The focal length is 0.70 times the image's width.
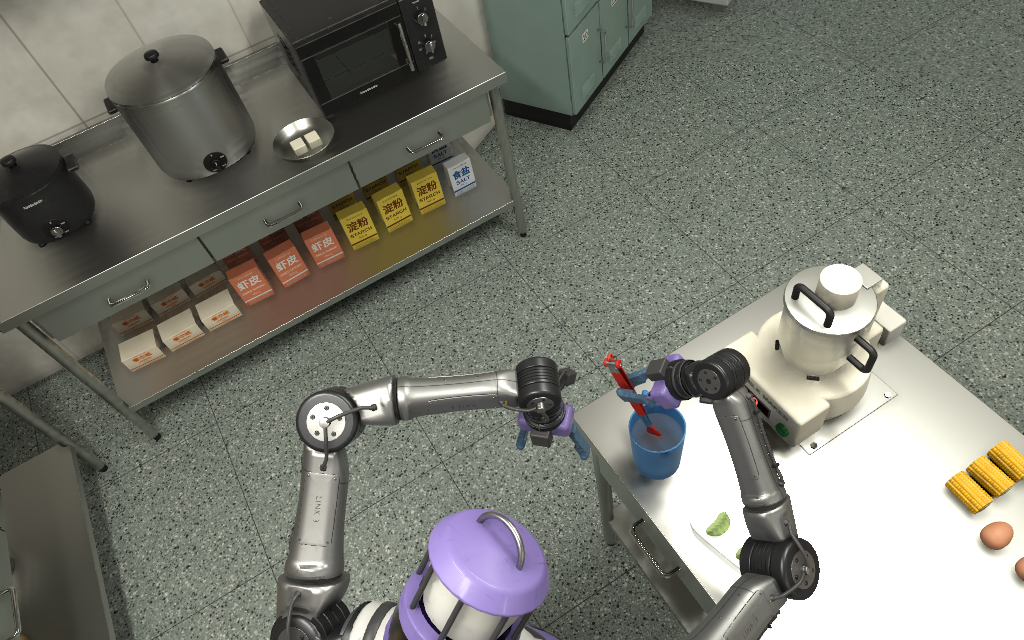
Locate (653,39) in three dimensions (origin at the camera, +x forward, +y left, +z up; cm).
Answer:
(367.8, -72.2, 143.0)

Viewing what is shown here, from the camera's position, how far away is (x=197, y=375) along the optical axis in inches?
101.89

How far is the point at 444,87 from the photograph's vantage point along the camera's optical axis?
2.368m

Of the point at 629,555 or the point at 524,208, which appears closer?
the point at 629,555

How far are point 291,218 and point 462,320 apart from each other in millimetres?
779

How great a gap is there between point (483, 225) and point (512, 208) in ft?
0.493

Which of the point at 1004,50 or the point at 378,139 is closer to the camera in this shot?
the point at 378,139

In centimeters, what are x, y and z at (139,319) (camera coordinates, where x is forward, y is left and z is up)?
(271.9, 140.4, 0.2)

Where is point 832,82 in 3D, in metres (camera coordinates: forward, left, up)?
(3.282, -1.459, 1.081)

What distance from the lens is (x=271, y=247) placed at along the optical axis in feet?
9.319

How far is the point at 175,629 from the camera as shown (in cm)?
226.2

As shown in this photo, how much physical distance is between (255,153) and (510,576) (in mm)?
1925

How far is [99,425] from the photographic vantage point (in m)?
2.776

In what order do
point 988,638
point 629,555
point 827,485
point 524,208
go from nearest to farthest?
point 988,638 → point 827,485 → point 629,555 → point 524,208

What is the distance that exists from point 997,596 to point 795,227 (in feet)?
5.905

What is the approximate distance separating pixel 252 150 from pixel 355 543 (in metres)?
1.314

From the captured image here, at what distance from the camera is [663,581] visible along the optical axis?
191.2cm

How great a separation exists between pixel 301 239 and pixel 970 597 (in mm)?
2453

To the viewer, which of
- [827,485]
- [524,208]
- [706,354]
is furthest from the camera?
[524,208]

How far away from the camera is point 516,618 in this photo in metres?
0.811

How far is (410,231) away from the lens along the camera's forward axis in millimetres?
2824

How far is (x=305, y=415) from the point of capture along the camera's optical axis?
107.0 cm
